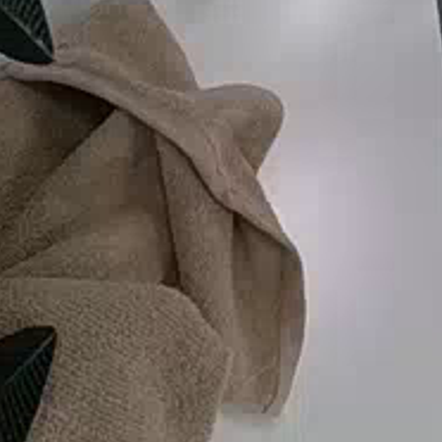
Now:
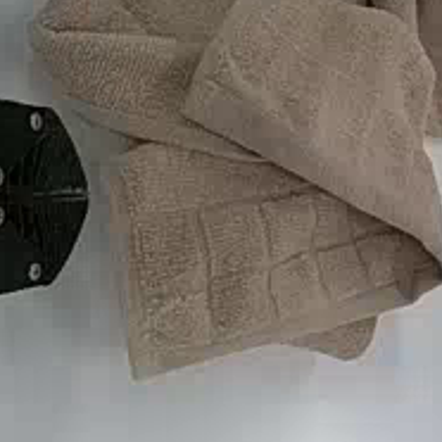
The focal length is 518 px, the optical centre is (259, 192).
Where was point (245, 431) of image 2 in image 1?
out of view
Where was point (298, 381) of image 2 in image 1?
out of view
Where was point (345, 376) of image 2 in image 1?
out of view
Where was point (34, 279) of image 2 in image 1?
out of view
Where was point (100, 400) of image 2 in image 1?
out of view
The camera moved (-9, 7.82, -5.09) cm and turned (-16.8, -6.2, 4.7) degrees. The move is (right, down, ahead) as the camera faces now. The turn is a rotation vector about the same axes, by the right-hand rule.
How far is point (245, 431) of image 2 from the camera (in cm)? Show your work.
Same point in image 1: out of view, so can't triangulate
Depth ≈ 25.3 cm
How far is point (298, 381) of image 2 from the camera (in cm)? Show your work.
Same point in image 1: out of view, so can't triangulate
Depth ≈ 27.5 cm
